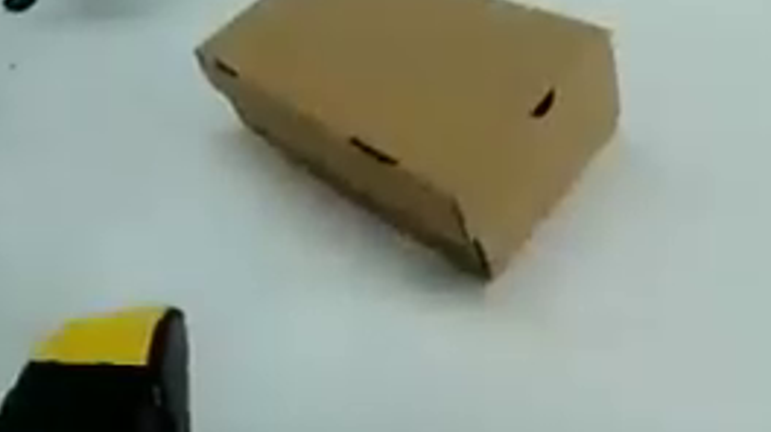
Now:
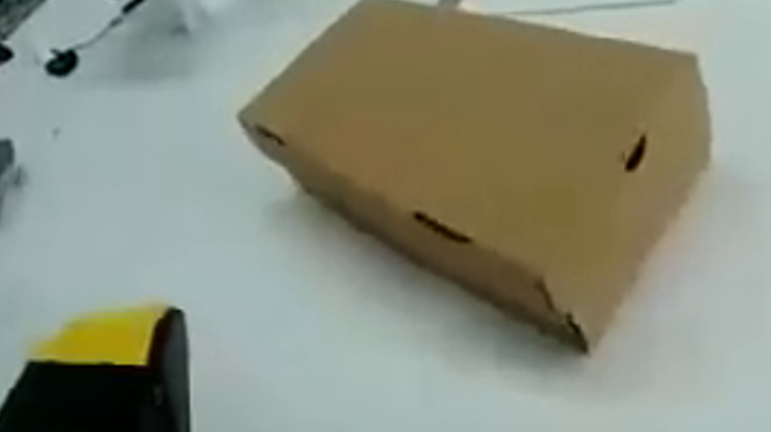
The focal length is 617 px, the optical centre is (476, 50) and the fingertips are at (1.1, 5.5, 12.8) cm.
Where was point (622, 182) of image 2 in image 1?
[531, 128]
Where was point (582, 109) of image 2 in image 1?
[505, 65]
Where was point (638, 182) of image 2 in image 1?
[546, 131]
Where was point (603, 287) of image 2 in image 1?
[511, 221]
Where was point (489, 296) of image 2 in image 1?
[406, 224]
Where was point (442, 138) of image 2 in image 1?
[381, 77]
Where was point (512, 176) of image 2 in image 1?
[438, 113]
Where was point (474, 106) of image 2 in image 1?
[412, 53]
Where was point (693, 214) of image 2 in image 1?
[600, 174]
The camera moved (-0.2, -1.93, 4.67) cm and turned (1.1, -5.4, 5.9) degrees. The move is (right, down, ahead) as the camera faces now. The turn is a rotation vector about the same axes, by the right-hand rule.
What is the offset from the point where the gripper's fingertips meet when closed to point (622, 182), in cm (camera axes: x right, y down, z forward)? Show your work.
Same point in image 1: (531, 128)
Lens distortion: too large to triangulate
Depth ≈ 28.4 cm
Right of the camera ≈ 6.9 cm
Down from the camera ≈ 6.3 cm
From the fingertips = (right, down, depth) − fingertips = (6.9, 6.3, 28.4) − (1.1, 5.5, 12.8) = (5.8, 0.8, 15.6) cm
If I closed now, would that point be between the fingertips? no
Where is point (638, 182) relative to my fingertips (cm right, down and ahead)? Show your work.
Same point in image 1: (546, 131)
Lens distortion: too large to triangulate
Depth ≈ 29.7 cm
Right of the camera ≈ 8.1 cm
Down from the camera ≈ 6.6 cm
From the fingertips = (right, down, depth) − fingertips = (8.1, 6.6, 29.7) − (1.1, 5.5, 12.8) = (7.0, 1.1, 16.9) cm
If I closed now, would that point be between the fingertips? no
